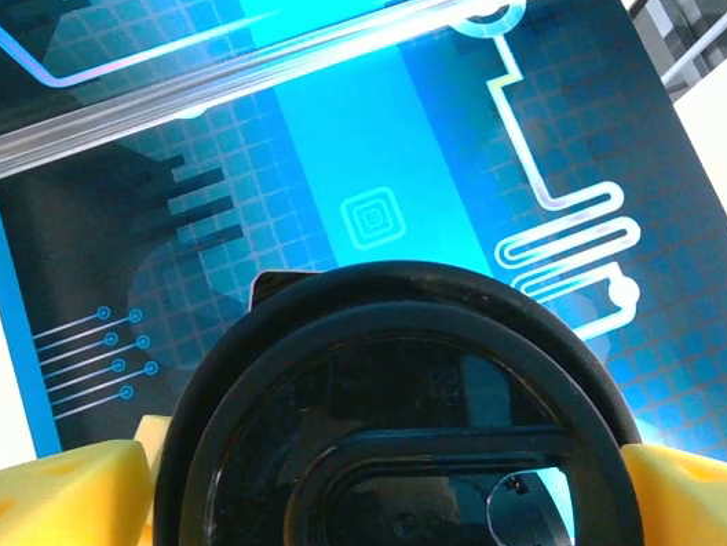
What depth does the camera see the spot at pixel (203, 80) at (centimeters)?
Roughly 75.0 centimeters.
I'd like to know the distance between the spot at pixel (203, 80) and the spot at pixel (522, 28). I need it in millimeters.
Looks like 470 millimeters.
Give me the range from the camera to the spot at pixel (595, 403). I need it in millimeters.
Maybe 92 millimeters.
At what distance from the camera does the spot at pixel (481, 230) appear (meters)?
That's 0.732 meters.
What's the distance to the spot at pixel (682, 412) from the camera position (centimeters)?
That's 68.8 centimeters.
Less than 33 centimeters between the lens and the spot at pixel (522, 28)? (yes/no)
No
